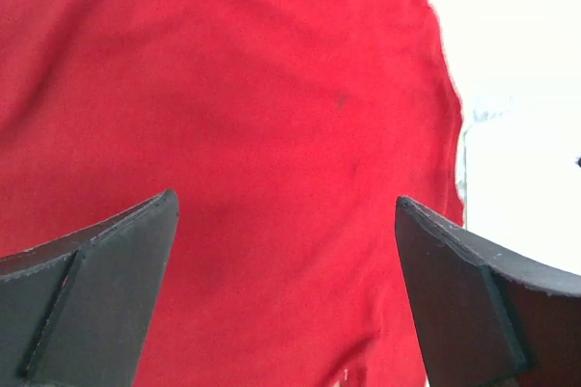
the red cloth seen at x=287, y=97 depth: 0.387 m
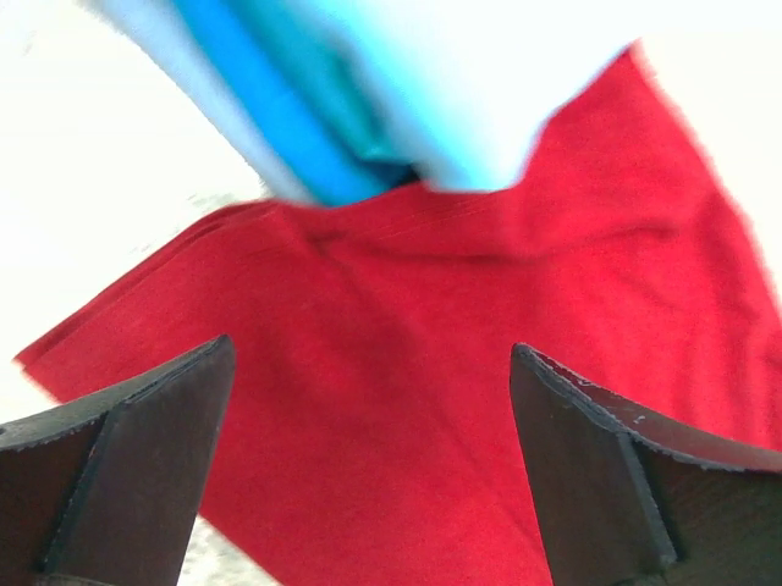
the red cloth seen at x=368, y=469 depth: 0.254 m
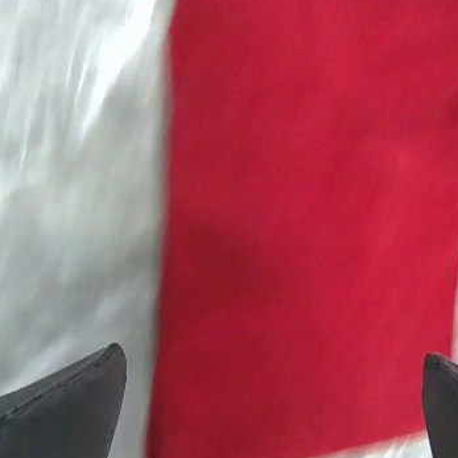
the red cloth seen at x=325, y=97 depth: 0.308 m
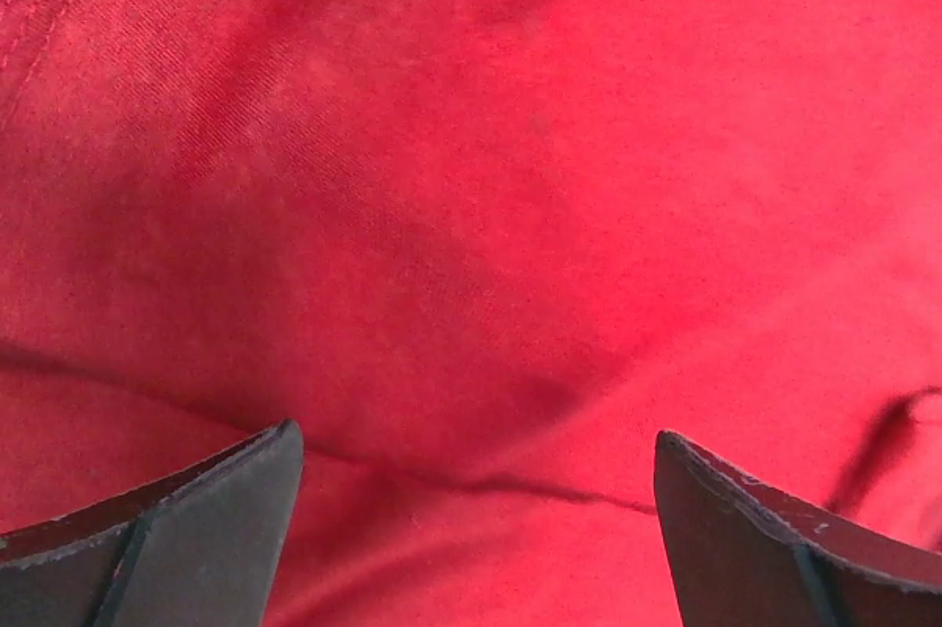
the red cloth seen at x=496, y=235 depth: 0.166 m
